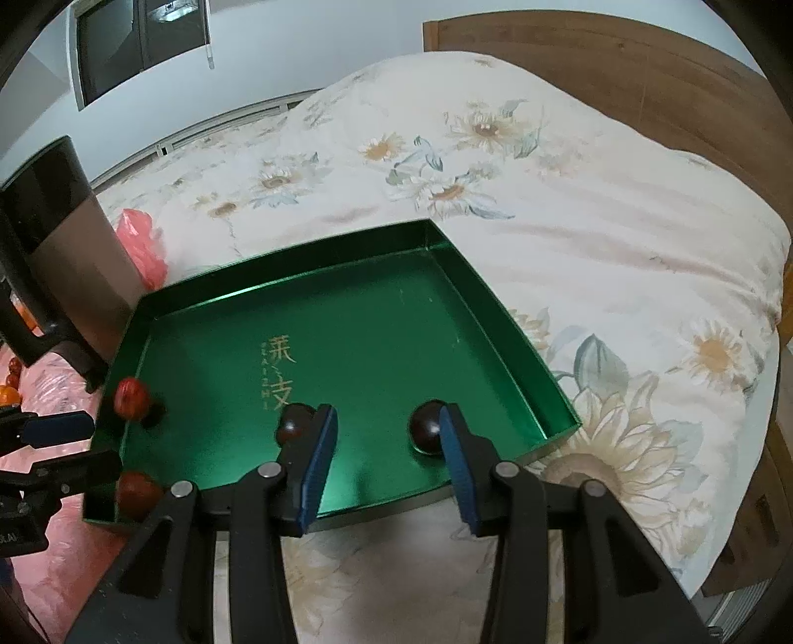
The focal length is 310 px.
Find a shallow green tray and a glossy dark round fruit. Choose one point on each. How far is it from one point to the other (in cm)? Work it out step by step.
Shallow green tray: pixel (375, 323), depth ≈ 22.6 cm
Glossy dark round fruit: pixel (422, 425), depth ≈ 14.5 cm
Gap across the image ≈ 5.9 cm
Depth gap = 22.6 - 14.5 = 8.1 cm
Distance = √(gap across the image² + depth gap²) = √(5.9² + 8.1²) = 10.0 cm
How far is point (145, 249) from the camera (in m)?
0.292
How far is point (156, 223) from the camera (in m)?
0.411
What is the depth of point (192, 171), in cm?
63.2
